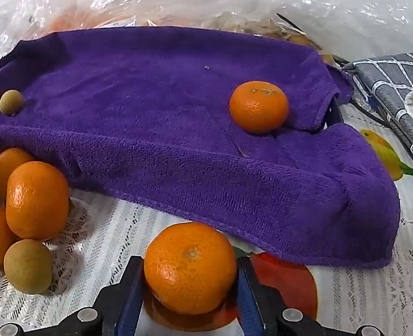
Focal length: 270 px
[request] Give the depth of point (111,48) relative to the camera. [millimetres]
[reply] about 288 millimetres
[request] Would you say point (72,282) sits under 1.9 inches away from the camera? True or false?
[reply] false
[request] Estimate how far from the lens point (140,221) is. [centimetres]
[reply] about 14.0 centimetres
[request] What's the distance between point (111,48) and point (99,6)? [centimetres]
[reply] about 8.1 centimetres
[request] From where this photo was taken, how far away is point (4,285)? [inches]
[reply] about 4.1 inches
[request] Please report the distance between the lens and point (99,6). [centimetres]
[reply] about 29.6 centimetres
